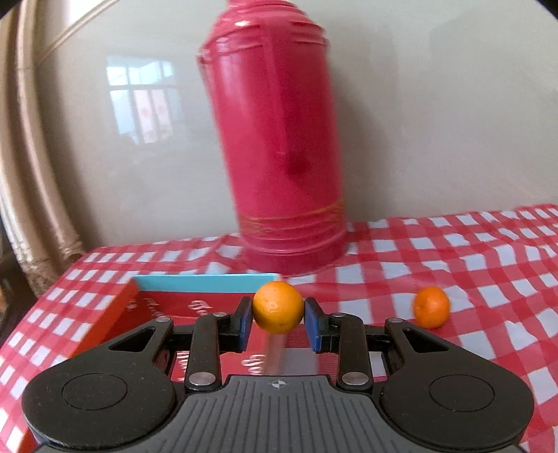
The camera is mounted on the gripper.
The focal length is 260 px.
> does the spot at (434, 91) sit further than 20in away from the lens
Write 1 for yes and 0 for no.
0
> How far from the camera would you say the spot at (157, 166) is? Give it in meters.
0.429m, roughly.
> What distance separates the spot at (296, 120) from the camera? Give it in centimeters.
21.6cm.
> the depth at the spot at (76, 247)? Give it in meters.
Estimated at 0.487m.
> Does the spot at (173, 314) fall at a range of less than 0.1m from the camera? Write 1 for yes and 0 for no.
0
